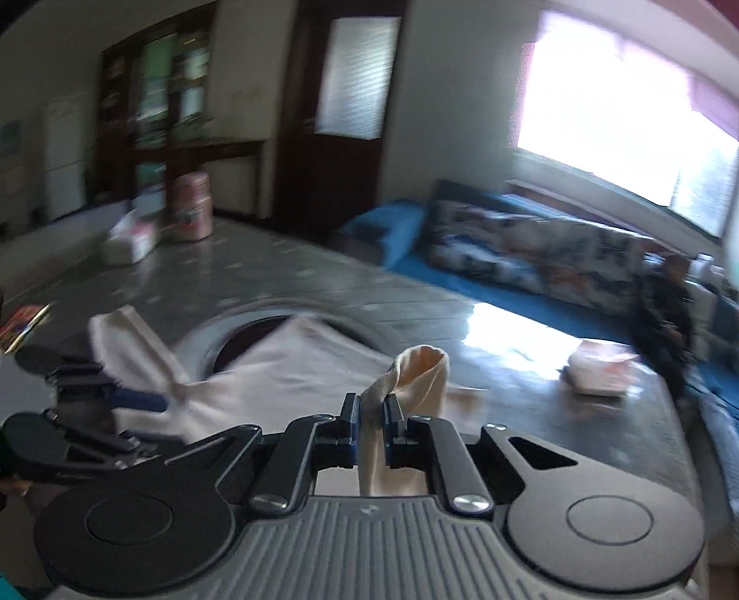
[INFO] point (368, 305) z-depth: 56.1 cm
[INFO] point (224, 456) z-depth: 7.1 cm
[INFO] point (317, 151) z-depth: 229.0 cm
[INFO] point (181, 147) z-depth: 170.1 cm
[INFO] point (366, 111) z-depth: 217.7 cm
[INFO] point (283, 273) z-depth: 61.6 cm
